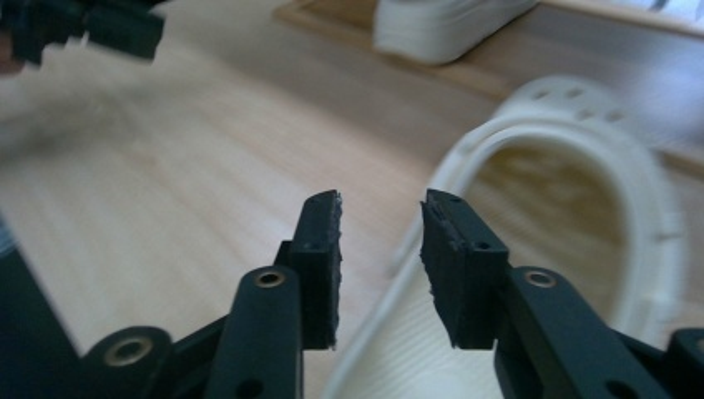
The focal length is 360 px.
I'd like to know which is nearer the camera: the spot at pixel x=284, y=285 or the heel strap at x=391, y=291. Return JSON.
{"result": "spot at pixel x=284, y=285"}
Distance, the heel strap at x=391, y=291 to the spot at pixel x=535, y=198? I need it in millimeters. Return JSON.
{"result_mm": 119}
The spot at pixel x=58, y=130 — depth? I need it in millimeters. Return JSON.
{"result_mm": 318}
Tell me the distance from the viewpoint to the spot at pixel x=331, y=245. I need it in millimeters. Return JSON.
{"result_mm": 78}
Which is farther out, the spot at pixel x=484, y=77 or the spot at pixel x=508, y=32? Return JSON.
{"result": "spot at pixel x=508, y=32"}
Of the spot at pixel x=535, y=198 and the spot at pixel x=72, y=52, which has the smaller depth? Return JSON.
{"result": "spot at pixel x=535, y=198"}
